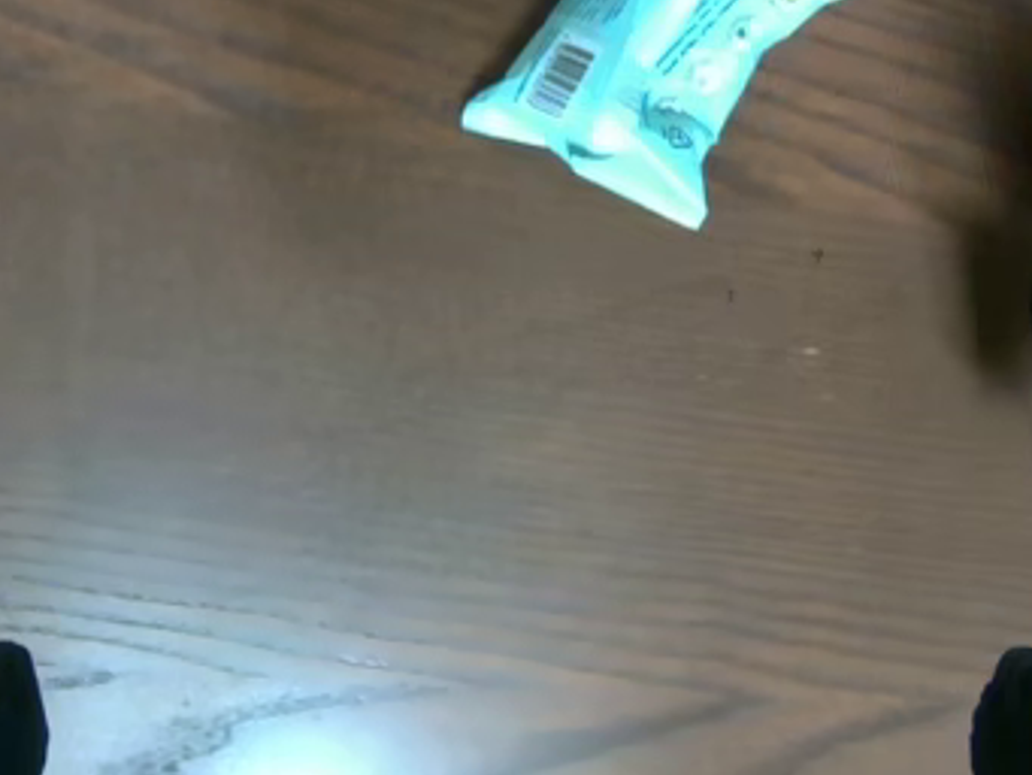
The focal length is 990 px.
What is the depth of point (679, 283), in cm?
35.0
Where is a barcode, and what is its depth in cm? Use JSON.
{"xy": [561, 80], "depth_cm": 31.0}
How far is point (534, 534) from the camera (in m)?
0.34
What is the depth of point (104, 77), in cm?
31.1
